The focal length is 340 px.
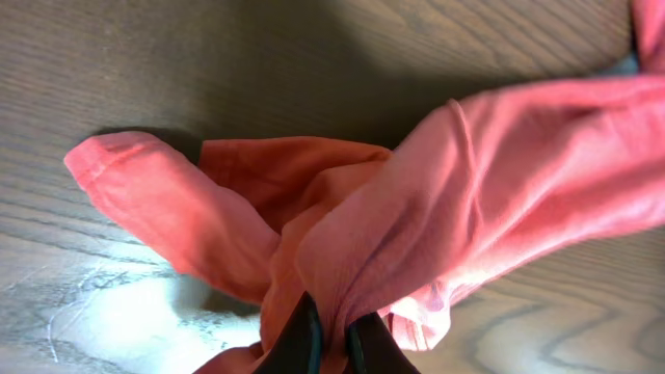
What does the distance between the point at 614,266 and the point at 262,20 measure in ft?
1.289

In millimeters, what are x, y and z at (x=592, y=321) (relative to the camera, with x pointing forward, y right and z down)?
(331, 255, 132)

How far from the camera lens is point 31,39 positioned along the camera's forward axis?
0.520 ft

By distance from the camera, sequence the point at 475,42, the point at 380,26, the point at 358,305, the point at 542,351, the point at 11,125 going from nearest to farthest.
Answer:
the point at 358,305 < the point at 11,125 < the point at 380,26 < the point at 475,42 < the point at 542,351

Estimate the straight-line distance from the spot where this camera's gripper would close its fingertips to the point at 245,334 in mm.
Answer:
138

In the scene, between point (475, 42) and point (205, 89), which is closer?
point (205, 89)

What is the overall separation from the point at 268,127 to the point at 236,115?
19 millimetres

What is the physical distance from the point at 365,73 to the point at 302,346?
0.629 ft

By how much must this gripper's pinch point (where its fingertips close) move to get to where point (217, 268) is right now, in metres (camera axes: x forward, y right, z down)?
(0.082, -0.061, 0.009)

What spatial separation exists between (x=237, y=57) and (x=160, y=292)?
14.0 cm

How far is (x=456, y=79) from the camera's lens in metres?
0.247

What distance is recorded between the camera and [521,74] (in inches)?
10.56

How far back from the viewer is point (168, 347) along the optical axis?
19.3 centimetres

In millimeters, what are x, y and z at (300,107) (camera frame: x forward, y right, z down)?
(208, -21, -50)

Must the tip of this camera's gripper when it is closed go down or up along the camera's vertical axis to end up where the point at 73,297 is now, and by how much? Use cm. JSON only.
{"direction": "down", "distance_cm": 2.3}

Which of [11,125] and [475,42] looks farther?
[475,42]

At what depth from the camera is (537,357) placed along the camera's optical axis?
30.6 centimetres

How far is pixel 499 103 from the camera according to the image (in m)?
0.243

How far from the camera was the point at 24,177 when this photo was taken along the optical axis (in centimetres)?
16.2

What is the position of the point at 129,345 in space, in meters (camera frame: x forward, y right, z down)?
(0.186, -0.115, 0.088)

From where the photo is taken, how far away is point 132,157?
164 millimetres

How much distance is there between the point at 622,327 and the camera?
349 millimetres

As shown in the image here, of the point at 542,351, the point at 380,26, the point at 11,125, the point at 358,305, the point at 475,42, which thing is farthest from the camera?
the point at 542,351

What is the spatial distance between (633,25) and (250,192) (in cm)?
37.8

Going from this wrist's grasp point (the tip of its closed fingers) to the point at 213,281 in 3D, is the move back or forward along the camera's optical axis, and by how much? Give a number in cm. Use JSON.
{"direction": "forward", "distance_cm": 8.8}

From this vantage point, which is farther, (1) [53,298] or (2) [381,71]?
(2) [381,71]

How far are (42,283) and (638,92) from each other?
44.1 cm
